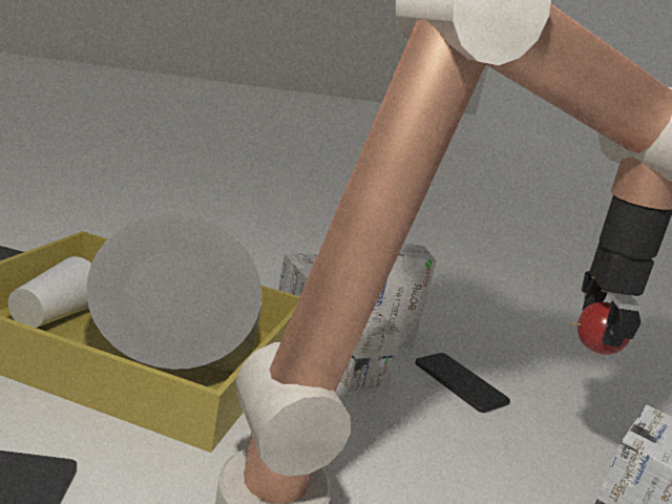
**How far would I have to move to get from the phone at (462, 382) to the cup at (51, 294) in a straight line? Roughly is fine.**
23 in

**distance from the spot at pixel (402, 343) to the spot at pixel (539, 230)? Roughly is fine.**
44 in

**Seen from the camera, which is farther off, the plate at (173, 291) or the phone at (462, 382)?**
The phone

**Depth reading at the cup at (51, 294)? Roughly is fine.**
32 in

**Please determine whether the spot at pixel (130, 158) is closer to the camera than the spot at pixel (30, 209). (Y/N)**
N

